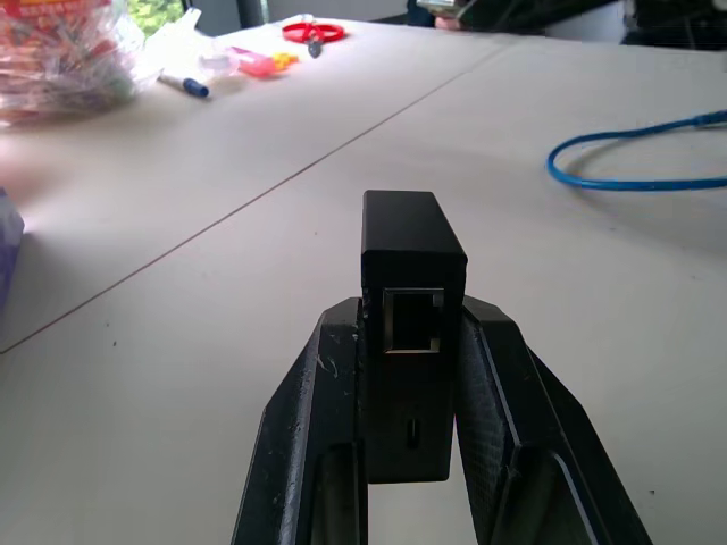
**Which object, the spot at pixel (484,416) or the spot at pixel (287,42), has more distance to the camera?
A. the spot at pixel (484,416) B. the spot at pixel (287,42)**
B.

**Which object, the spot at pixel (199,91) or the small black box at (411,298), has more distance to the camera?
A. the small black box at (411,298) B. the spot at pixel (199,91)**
B.

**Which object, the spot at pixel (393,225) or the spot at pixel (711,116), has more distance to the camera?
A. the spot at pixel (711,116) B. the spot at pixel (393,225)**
A.

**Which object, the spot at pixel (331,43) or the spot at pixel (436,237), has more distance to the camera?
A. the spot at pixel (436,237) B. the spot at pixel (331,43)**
B.

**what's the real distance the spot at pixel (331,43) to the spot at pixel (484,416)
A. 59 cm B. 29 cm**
A.

